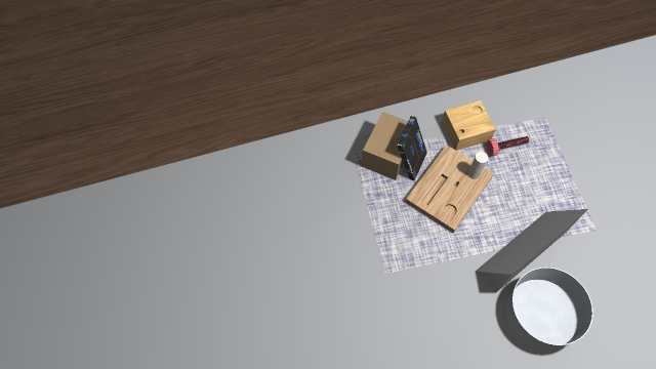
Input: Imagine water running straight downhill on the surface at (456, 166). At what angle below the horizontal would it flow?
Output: About 0°
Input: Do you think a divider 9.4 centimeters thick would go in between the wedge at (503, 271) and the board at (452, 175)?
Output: No
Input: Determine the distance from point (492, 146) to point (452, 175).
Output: About 8.4 centimeters
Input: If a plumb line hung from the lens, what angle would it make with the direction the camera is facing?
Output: About 27°
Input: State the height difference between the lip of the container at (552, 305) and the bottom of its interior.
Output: About 4.4 centimeters
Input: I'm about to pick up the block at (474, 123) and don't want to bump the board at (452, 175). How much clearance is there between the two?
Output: About 0.7 centimeters
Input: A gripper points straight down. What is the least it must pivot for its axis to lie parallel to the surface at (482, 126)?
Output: About 89°
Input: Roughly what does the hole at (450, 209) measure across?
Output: About 2.0 centimeters
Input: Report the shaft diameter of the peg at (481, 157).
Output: About 2.0 centimeters
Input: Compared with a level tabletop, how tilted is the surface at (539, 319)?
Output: About 0°
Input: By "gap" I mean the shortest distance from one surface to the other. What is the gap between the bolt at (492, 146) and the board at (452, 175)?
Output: About 2.8 centimeters
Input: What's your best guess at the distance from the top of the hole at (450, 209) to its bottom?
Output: About 0.6 centimeters
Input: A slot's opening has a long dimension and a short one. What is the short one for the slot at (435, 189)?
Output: About 1.2 centimeters
